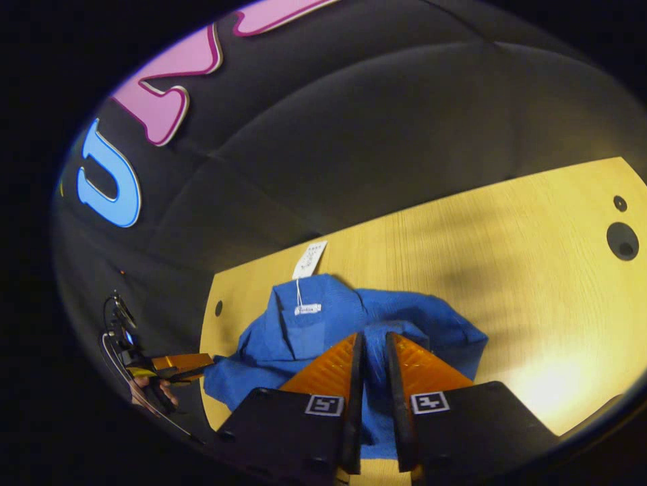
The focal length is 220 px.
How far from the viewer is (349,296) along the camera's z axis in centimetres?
28.9

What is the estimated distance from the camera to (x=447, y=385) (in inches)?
2.53

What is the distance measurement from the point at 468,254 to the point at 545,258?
10.4 centimetres

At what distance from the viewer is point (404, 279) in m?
0.27

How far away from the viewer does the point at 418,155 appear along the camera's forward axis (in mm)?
250

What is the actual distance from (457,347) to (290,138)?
0.34m

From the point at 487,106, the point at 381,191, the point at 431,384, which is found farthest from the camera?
the point at 381,191

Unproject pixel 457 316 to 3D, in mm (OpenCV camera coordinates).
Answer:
(142, 92, 189)

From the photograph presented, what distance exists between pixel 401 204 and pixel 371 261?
5.09 inches

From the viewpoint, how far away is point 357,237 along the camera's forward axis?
36.8cm

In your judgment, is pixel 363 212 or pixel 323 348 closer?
pixel 323 348

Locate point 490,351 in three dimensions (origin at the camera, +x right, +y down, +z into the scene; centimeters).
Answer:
(16.3, 12.7, 14.2)

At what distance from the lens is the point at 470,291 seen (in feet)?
0.64

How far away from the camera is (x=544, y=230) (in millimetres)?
157

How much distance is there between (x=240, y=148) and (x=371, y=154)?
181 millimetres

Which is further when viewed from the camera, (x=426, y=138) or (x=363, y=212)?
(x=363, y=212)

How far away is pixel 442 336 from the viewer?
0.18 meters
